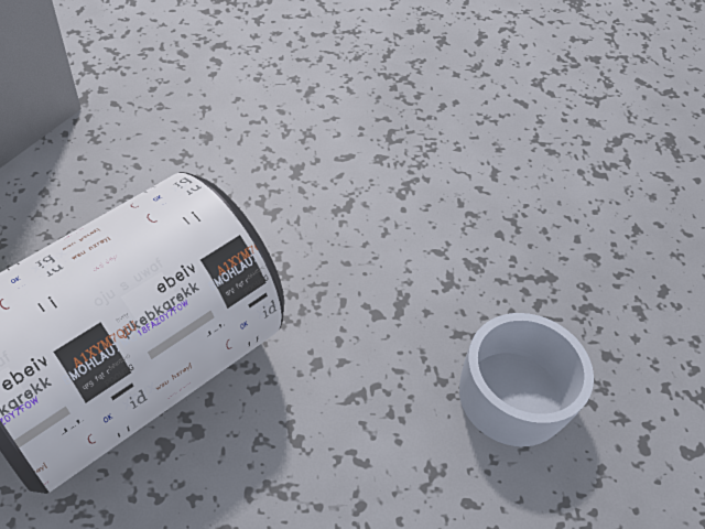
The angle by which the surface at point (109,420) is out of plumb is 13 deg.
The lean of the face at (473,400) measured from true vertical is 3 deg.
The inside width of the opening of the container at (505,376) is 4 cm.
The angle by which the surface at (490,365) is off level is 0 deg.
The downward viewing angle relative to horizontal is 54 deg.
